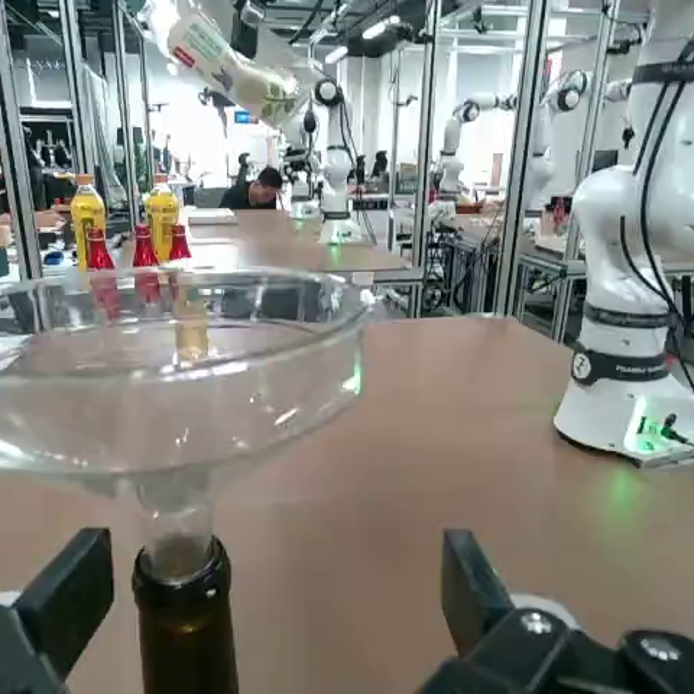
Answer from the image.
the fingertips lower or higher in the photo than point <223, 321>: Lower.
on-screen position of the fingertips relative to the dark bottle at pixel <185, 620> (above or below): Above.
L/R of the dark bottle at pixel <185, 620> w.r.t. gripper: Left.
